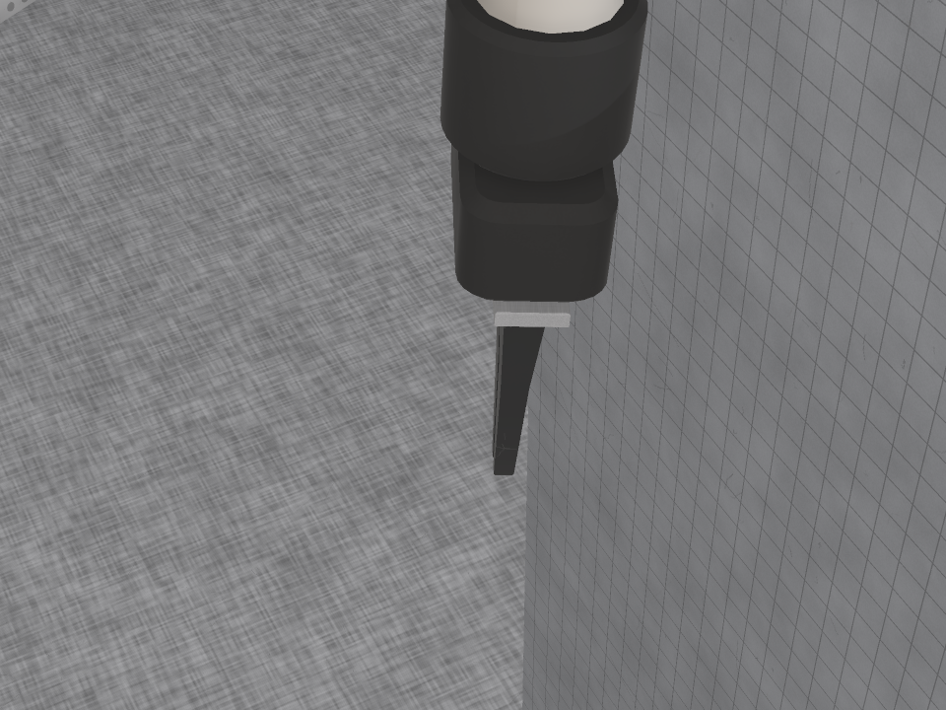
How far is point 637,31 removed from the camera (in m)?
0.53

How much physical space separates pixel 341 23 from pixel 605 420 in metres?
1.80

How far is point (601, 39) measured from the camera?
51.9 centimetres

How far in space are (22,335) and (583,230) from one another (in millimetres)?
1833

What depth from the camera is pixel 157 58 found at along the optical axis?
8.873ft

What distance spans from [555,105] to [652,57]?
14.21 inches

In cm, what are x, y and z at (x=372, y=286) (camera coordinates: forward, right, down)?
(233.8, -12.8, -8.8)

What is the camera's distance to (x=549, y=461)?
3.897ft

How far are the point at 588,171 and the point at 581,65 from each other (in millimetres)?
40

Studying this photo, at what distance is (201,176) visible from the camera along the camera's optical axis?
250.4 cm

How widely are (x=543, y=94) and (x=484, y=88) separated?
0.059 ft

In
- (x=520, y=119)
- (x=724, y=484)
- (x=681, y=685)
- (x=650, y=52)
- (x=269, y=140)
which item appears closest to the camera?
(x=520, y=119)

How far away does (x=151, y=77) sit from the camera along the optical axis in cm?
267.1

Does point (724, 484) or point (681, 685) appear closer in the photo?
point (724, 484)

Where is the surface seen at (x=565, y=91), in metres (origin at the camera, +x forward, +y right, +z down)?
(0.524, 0.027, -0.076)

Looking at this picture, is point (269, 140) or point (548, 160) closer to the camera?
point (548, 160)

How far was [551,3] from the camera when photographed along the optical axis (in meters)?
0.51

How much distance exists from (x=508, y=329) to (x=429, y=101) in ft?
6.76

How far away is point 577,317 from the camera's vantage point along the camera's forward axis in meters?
1.06

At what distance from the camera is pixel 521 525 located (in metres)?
2.05

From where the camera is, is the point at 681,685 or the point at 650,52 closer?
the point at 650,52

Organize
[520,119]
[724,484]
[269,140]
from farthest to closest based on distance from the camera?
[269,140] → [724,484] → [520,119]

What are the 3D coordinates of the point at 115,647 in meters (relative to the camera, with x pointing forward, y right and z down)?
(1.931, -0.379, 0.310)
